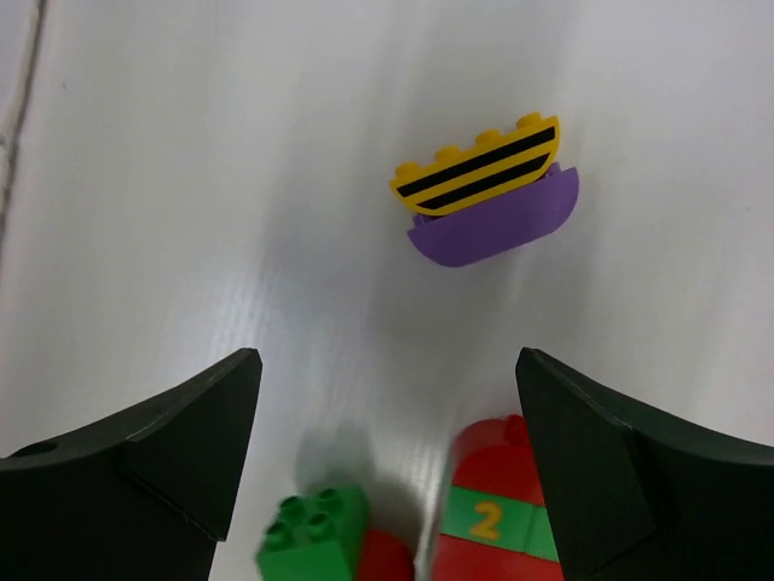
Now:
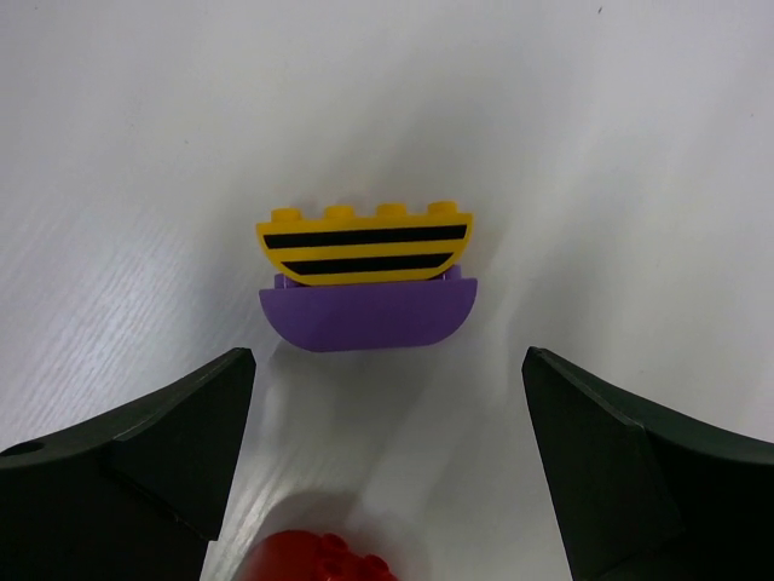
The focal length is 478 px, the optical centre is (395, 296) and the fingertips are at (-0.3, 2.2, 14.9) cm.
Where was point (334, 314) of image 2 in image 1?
[467, 231]
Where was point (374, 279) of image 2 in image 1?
[491, 194]
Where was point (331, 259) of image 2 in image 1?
[452, 190]
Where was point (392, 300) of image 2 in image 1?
[510, 206]
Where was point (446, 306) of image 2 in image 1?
[555, 199]
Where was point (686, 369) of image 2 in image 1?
out of view
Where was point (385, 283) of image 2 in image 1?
[501, 195]
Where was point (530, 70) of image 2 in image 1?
out of view
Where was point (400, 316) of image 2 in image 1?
[521, 216]
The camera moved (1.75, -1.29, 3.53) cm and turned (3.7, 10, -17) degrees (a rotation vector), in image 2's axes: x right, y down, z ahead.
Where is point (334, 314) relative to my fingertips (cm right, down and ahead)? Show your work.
Match in image 1: (467, 231)
Lens distortion: small
With the camera's turn undone = (467, 231) rotated by (-3.7, -10, 17) degrees = (395, 274)
Disparity in x = 395 - 334 = 61 px
Pixels from centre = 395 - 395 = 0 px
Depth = (focal length · move right - pixels from centre · move ahead) / disparity = (478 · 1.75 - 0 · 3.53) / 61 = (836.5 - 0) / 61 = 836.5 / 61 = 13.7 cm
Right of the camera = (x - centre x) · depth / focal length = (334 - 395) · 13.7 / 478 = -1.7 cm
Down from the camera = (y - centre y) · depth / focal length = (314 - 296) · 13.7 / 478 = 0.5 cm
Offset = (right, down, depth) - fingertips = (-1.7, 0.5, 13.7) - (-0.3, 2.2, 14.9) = (-1.4, -1.7, -1.2) cm
Between the fingers? no
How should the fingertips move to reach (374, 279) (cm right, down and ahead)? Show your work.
Match in image 1: (491, 194)
Lens distortion: small
With the camera's turn undone = (491, 194) rotated by (-3.7, -10, 17) degrees = (427, 247)
Disparity in x = 427 - 374 = 53 px
Pixels from centre = 427 - 395 = 32 px
Depth = (focal length · move right - pixels from centre · move ahead) / disparity = (478 · 1.75 - 32 · 3.53) / 53 = (836.5 - 112.96) / 53 = 723.54 / 53 = 13.7 cm
Right of the camera = (x - centre x) · depth / focal length = (374 - 395) · 13.7 / 478 = -0.6 cm
Down from the camera = (y - centre y) · depth / focal length = (279 - 296) · 13.7 / 478 = -0.5 cm
Offset = (right, down, depth) - fingertips = (-0.6, -0.5, 13.7) - (-0.3, 2.2, 14.9) = (-0.3, -2.7, -1.2) cm
Between the fingers? no
